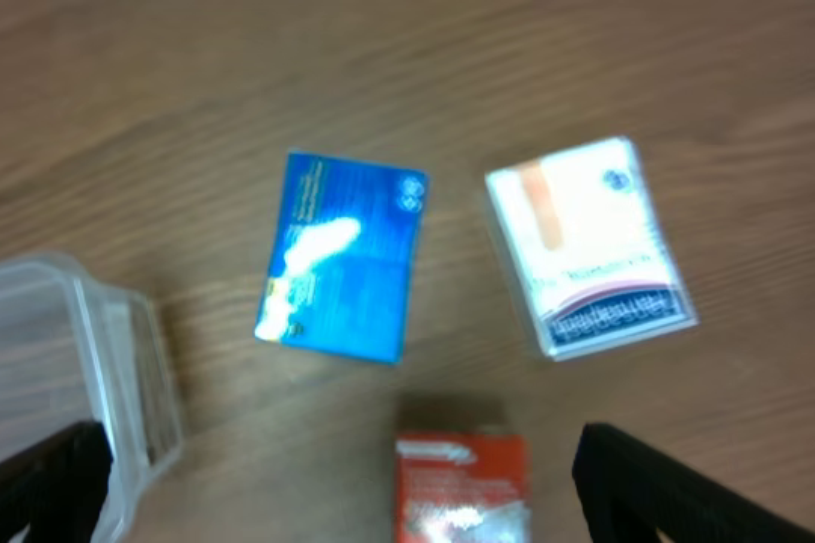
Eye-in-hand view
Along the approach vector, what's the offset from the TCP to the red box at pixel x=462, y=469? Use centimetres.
About 12.2 cm
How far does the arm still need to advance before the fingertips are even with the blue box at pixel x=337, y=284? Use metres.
About 0.178 m
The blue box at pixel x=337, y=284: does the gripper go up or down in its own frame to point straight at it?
Down
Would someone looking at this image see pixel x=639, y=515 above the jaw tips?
No
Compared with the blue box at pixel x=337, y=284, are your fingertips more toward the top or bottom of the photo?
Bottom
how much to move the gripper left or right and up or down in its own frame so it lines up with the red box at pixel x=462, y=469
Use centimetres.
Right by 6.7 cm and down by 13.5 cm
